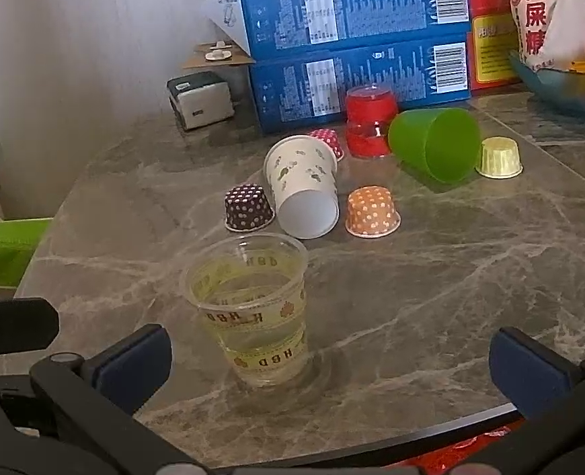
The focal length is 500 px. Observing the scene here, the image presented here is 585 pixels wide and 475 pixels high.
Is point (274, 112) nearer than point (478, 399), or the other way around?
point (478, 399)

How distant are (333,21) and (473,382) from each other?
19.86 inches

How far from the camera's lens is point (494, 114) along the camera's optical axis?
0.613m

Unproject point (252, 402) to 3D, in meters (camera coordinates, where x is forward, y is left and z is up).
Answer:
(0.296, 0.026, -0.101)

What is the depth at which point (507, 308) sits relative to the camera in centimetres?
31.8

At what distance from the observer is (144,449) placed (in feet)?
0.211

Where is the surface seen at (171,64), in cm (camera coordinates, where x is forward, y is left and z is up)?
(87.0, 22.8, 31.5)

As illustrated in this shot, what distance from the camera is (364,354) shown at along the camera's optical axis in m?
0.313

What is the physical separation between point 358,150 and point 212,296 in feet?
1.060

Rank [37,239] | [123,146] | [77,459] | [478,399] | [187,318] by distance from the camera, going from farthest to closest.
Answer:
[123,146] > [37,239] > [187,318] > [478,399] > [77,459]

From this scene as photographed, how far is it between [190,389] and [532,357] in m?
0.253

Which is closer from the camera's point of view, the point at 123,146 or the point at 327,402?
the point at 327,402

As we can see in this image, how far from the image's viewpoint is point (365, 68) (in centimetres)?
65.1

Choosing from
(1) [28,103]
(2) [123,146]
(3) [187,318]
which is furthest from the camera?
(1) [28,103]

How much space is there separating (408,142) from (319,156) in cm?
9.8

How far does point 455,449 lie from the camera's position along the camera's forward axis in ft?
0.834

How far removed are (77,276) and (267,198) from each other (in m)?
0.211

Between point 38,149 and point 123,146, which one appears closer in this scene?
point 123,146

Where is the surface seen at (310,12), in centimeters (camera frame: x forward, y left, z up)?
(60.3, -1.9, 29.0)

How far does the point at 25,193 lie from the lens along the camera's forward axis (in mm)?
950

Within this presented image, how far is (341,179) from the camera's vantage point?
1.739 feet

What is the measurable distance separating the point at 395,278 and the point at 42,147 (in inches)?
32.30

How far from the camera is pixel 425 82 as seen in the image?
2.191ft
